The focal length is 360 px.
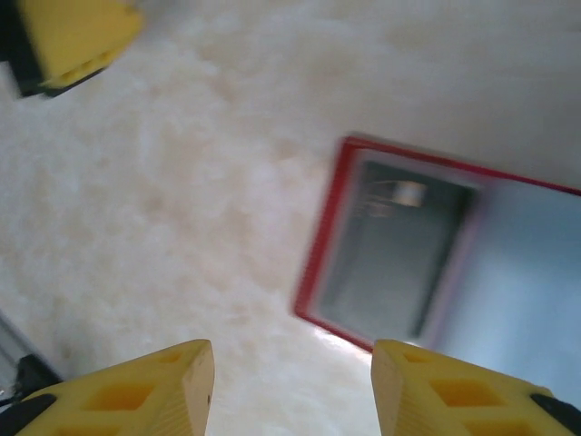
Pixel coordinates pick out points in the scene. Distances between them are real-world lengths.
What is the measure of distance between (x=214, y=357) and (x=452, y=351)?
15.4cm

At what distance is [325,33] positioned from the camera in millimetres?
196

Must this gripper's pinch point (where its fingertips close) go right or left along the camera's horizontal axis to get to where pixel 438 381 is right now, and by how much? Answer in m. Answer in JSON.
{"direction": "right", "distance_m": 0.028}

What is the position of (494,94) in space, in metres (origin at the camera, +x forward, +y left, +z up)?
(0.159, -0.092, 0.058)

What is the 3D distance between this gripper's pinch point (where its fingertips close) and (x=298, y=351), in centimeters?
12.6

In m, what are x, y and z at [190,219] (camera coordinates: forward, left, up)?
(0.249, 0.070, 0.002)

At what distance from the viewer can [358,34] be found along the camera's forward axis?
7.39 inches

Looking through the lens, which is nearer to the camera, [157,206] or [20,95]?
[20,95]

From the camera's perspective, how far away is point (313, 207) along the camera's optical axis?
0.20 meters

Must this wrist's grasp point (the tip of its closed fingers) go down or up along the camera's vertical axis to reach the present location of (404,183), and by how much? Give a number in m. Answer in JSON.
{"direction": "up", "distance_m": 0.054}

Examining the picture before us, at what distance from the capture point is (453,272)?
0.16m

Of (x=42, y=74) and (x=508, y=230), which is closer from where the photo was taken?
(x=508, y=230)

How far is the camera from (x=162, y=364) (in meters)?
0.07

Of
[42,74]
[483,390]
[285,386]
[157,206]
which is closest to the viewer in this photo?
[483,390]

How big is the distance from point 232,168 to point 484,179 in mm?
144

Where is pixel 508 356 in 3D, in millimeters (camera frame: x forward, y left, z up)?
(152, -94, -58)

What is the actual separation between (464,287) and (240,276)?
13.2 cm

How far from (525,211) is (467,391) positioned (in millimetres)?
106

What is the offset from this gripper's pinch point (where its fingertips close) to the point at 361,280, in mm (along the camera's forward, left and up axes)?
(95, -37, 5)

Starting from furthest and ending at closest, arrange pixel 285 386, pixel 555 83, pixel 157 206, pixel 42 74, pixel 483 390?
1. pixel 157 206
2. pixel 285 386
3. pixel 42 74
4. pixel 555 83
5. pixel 483 390

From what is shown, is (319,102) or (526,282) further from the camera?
(319,102)

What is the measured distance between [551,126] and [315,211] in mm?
116

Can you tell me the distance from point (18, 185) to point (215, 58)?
0.27 metres

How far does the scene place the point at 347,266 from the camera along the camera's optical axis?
0.19m

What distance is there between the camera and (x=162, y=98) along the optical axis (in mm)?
258

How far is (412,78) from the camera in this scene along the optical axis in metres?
0.18

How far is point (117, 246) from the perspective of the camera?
0.29 meters
